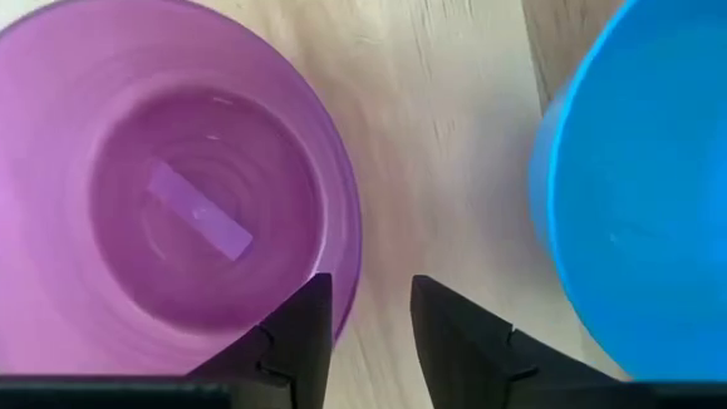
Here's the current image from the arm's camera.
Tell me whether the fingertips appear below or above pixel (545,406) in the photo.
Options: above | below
above

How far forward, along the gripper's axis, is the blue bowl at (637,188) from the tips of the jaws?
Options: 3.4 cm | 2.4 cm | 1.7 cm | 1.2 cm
3.4 cm

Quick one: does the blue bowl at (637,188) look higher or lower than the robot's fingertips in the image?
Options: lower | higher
higher

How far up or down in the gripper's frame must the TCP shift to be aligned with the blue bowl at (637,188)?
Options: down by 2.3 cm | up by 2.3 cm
up by 2.3 cm

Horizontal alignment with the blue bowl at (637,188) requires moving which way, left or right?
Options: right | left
right

